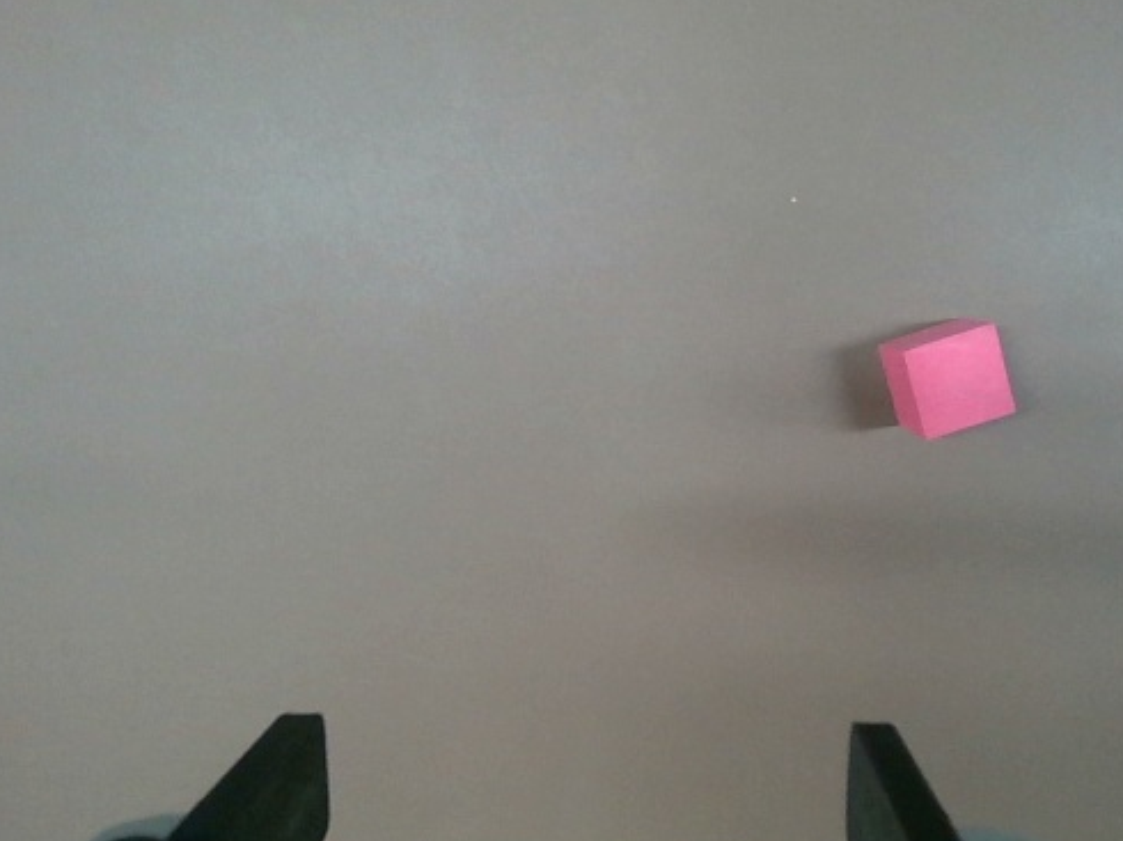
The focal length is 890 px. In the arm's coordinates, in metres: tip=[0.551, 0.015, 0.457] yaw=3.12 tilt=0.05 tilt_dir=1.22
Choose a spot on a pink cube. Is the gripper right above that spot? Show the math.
Pink cube: at (945, 370)
Spot straight below the gripper: (639, 439)
Offset right in the picture ≈ 0.192 m
Offset up in the picture ≈ 0.048 m
Picture right, in the arm's axes = (cos(yaw), sin(yaw)) = (cos(3.12), sin(3.12)) = (-1.000, 0.022)
Picture up, in the arm's axes = (-sin(yaw), cos(yaw)) = (-0.022, -1.000)
Move = offset right · picture right + offset up · picture up = 0.192 · (-1.000, 0.022) + 0.048 · (-0.022, -1.000) = (-0.193, -0.044) m
New position = tip + move = (0.551, 0.015) + (-0.193, -0.044) = (0.358, -0.029) m
Distance to move = √((-0.193)² + (-0.044)²) = 0.198 m
Lined up (within 0.02 m)? 0.198 ≥ 0.02, so no
